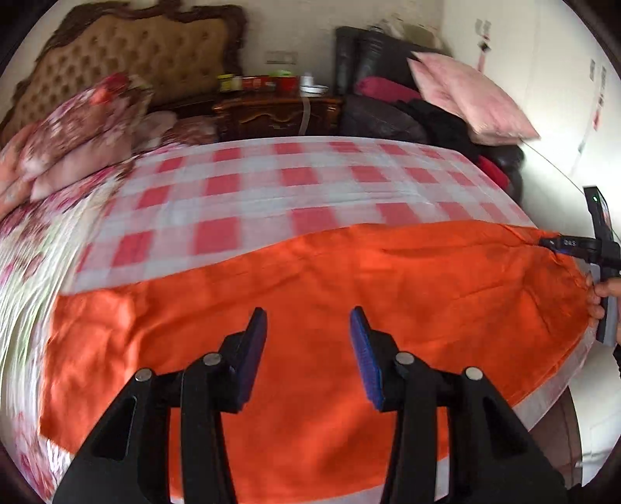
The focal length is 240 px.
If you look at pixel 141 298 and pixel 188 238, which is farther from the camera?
pixel 188 238

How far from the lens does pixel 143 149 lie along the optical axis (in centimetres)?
73.2

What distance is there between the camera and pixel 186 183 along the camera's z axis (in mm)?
324

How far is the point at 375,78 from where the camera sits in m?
0.83

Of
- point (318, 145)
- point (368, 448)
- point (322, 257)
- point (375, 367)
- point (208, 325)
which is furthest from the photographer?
point (318, 145)

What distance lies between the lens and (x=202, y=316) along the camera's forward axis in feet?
0.59

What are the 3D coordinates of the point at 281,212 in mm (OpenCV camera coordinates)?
(-33, -52, 281)

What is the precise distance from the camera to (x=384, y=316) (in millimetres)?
188

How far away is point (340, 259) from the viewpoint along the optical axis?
22.0cm

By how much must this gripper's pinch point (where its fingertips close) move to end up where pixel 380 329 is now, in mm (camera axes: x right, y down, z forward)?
(58, 24, 51)

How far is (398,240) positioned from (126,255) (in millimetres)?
304

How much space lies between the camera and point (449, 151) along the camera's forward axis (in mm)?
518

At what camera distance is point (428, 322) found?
186 millimetres

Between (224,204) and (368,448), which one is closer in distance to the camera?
(368,448)

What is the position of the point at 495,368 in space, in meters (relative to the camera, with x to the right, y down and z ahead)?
(0.169, 0.102, 0.151)

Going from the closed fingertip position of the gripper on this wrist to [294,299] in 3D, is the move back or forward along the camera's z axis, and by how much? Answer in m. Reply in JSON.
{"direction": "forward", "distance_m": 0.066}

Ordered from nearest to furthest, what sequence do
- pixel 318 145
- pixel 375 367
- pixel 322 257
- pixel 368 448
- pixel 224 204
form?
pixel 375 367 < pixel 368 448 < pixel 322 257 < pixel 224 204 < pixel 318 145

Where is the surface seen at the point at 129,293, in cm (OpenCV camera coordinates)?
(-17.3, 3.6, 18.1)

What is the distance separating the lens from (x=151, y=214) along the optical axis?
0.27 meters

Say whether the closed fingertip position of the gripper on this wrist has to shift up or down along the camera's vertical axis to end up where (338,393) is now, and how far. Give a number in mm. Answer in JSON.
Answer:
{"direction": "down", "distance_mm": 62}

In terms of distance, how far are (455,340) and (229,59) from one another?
4.645 feet

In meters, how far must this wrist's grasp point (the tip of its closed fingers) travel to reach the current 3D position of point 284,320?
0.06

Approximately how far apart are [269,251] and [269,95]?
100.8 cm

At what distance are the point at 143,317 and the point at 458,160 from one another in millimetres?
669

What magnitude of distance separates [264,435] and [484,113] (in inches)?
43.69

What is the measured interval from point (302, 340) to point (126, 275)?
0.20 m

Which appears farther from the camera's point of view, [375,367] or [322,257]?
[322,257]
